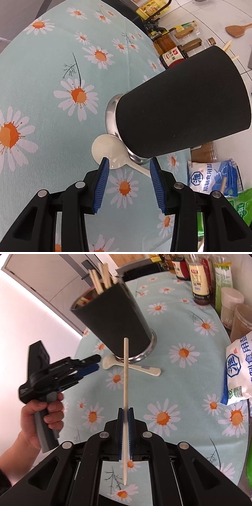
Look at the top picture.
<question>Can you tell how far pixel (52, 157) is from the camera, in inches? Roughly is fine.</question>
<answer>The camera is 4 in from pixel (52, 157).</answer>
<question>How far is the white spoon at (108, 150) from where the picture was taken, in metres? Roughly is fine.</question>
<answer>Maybe 0.15 m.</answer>
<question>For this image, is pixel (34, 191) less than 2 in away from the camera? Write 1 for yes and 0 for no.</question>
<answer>0</answer>
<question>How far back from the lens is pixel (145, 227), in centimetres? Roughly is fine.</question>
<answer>I'd estimate 15 cm.</answer>
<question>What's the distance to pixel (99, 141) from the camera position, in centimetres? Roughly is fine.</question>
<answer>Looks like 15 cm.</answer>
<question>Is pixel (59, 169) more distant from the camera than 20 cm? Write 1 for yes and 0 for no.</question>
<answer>0</answer>
